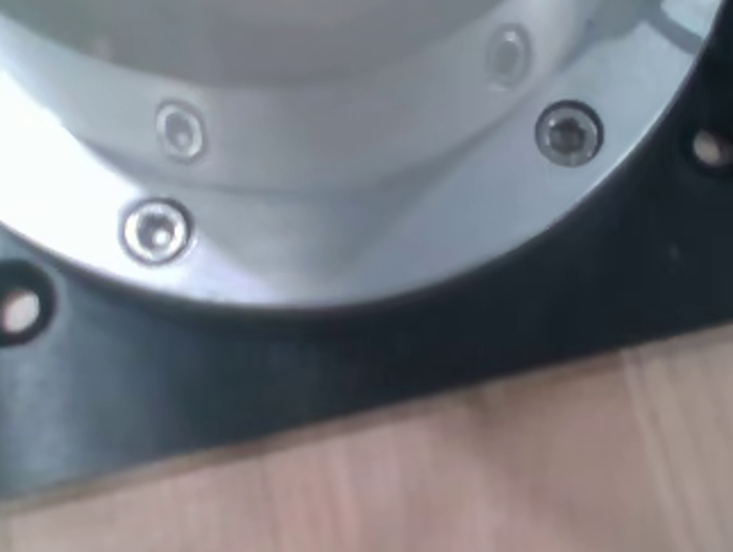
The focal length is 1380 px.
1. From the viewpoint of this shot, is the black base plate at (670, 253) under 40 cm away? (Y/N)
Y
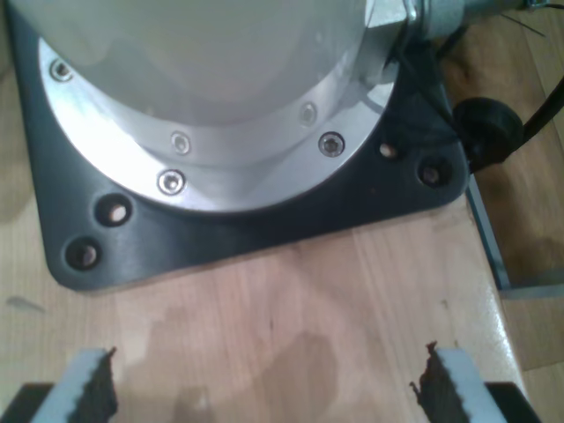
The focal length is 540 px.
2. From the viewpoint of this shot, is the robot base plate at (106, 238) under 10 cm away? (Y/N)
N
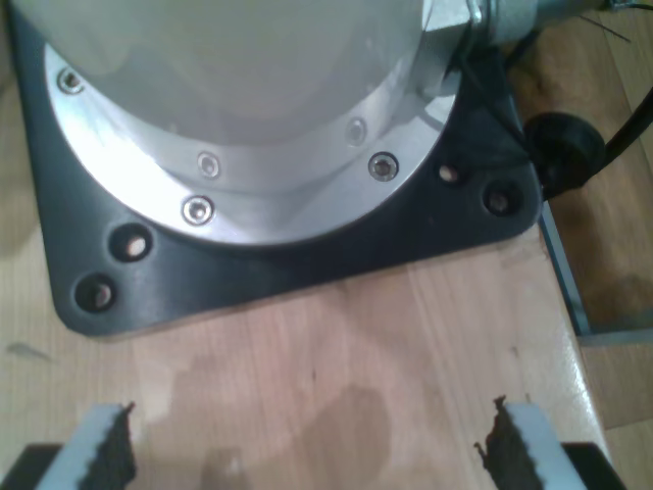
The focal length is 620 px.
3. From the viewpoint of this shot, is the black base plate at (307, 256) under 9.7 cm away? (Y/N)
N
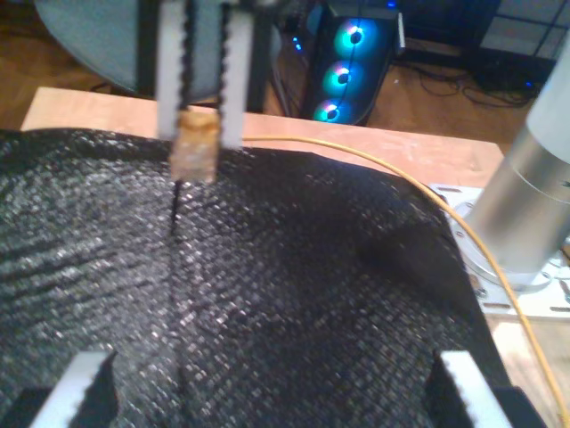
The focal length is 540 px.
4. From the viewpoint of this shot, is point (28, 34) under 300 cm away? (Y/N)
Y
